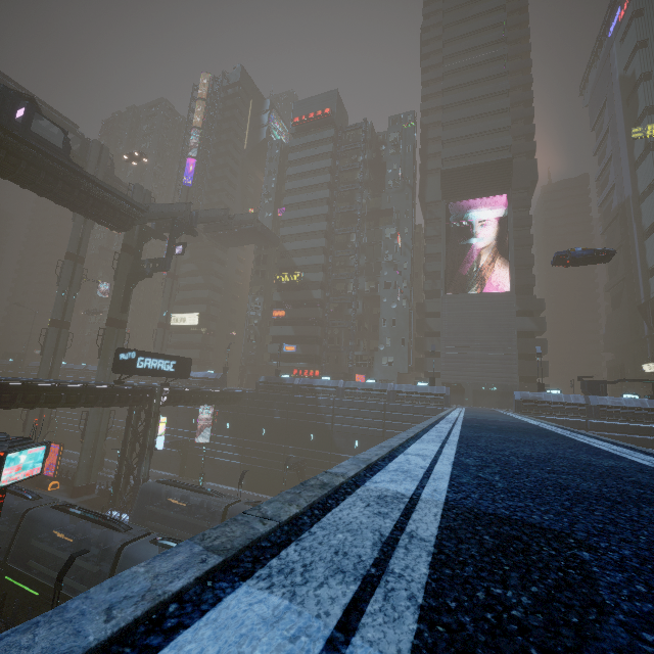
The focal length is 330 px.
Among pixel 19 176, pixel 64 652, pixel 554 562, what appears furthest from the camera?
pixel 19 176

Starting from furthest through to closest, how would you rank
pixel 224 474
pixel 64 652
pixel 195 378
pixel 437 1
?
pixel 437 1
pixel 195 378
pixel 224 474
pixel 64 652

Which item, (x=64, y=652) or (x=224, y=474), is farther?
(x=224, y=474)

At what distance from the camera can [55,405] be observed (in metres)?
23.9

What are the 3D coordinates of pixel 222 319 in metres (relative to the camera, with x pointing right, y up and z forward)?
(-21.98, 1.61, 68.62)

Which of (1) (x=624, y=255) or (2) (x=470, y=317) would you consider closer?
(2) (x=470, y=317)

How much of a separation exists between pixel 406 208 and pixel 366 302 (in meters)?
16.5

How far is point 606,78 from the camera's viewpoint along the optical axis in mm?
62438

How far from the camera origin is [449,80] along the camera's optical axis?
164 feet

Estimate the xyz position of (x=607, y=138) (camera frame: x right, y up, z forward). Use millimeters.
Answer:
(54605, 36702, 63656)

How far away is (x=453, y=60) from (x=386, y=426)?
2189 inches

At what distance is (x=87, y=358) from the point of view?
79.6m

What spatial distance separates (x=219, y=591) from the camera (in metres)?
1.32

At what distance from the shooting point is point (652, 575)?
1646 millimetres

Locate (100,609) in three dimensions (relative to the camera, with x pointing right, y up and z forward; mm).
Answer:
(-760, -948, 1098)

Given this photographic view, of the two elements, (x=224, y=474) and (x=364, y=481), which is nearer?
(x=364, y=481)

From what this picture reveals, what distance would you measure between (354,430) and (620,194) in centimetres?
6282

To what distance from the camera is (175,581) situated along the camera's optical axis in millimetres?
1275

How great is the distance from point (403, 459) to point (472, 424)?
7.94 meters

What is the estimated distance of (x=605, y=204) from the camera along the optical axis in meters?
64.8

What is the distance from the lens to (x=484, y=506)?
254cm

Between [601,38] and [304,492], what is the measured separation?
10001 centimetres

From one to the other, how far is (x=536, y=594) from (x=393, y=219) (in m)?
55.8
